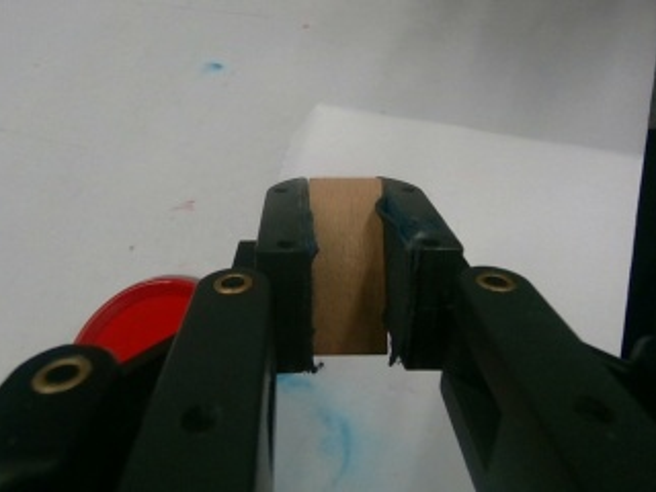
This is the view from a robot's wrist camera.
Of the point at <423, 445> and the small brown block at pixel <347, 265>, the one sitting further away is the point at <423, 445>.
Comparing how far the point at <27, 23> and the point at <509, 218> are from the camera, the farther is the point at <27, 23>.
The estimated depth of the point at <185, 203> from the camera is 22.2 cm.
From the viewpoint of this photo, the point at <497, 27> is 24.2 cm away.
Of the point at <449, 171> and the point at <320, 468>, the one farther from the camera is the point at <449, 171>.
